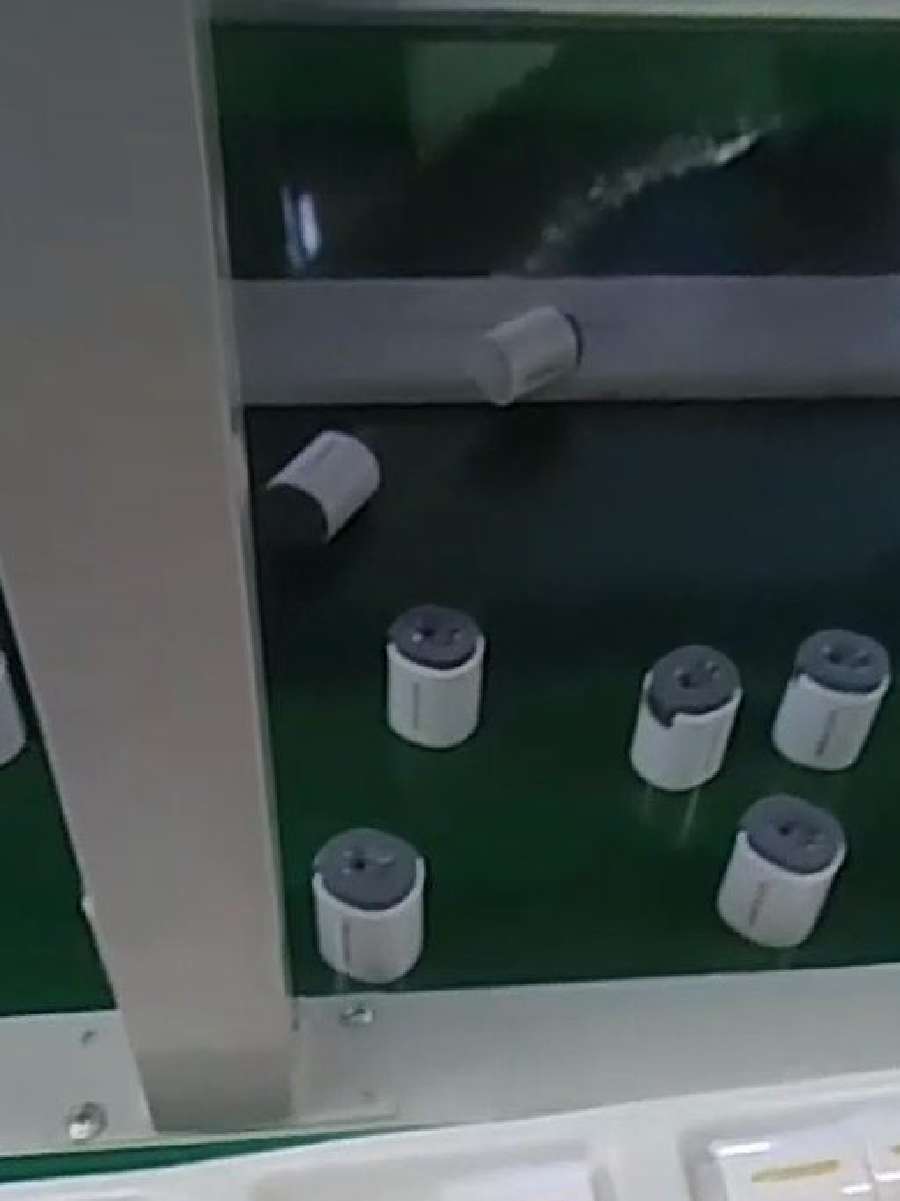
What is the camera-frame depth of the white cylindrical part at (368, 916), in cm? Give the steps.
Edge pixels: (368, 827), (368, 985)
Real size parallel to the image plane ≈ 4.6 cm
Apparent size = 985 − 827 = 158 px
Focal length ≈ 1360 px
Depth = focal length × real size ÷ apparent size = 1360 × 4.6 ÷ 158 = 39.6 cm
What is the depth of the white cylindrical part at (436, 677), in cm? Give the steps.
Edge pixels: (435, 604), (435, 750)
Real size parallel to the image plane ≈ 5.0 cm
Apparent size = 750 − 604 = 146 px
Depth = focal length × real size ÷ apparent size = 1360 × 5.0 ÷ 146 = 46.6 cm
